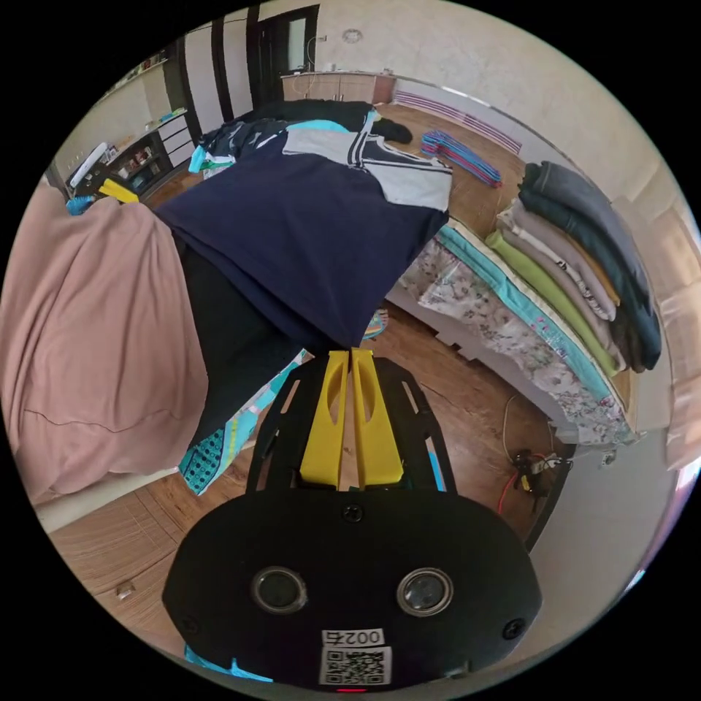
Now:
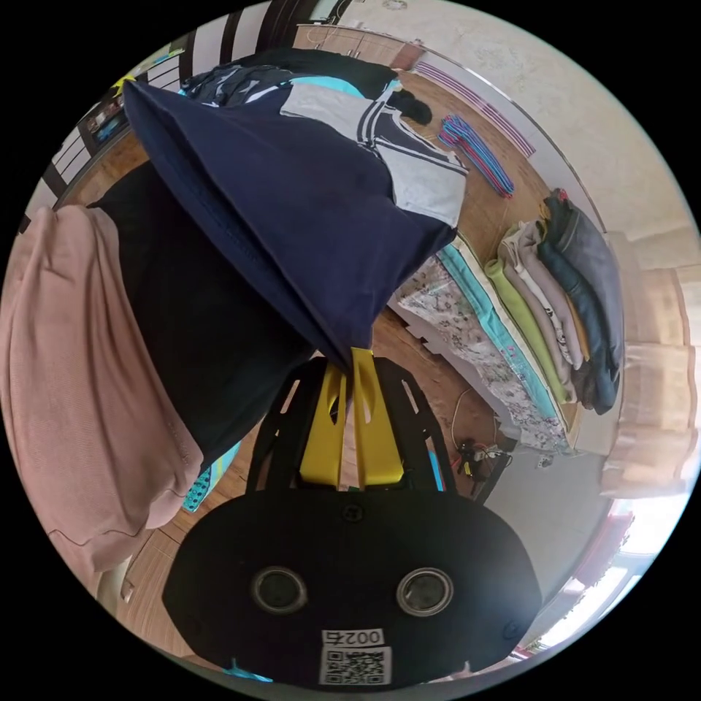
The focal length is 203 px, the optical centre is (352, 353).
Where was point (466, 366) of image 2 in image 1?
[504, 360]
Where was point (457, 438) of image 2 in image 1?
[511, 450]
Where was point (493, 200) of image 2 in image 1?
[484, 191]
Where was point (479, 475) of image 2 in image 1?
[539, 489]
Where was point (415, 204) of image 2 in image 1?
[405, 198]
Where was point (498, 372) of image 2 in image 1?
[537, 357]
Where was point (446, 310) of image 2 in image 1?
[465, 297]
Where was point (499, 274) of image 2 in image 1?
[500, 242]
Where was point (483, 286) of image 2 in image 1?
[489, 257]
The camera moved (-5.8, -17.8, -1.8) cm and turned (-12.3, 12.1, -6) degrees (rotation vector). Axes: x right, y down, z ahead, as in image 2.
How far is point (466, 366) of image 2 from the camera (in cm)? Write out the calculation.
Match in image 1: (504, 360)
Lens distortion: too large to triangulate
Depth ~ 124.8 cm
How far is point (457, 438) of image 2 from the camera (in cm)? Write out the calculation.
Match in image 1: (511, 450)
Lens distortion: too large to triangulate
Depth ~ 151.4 cm
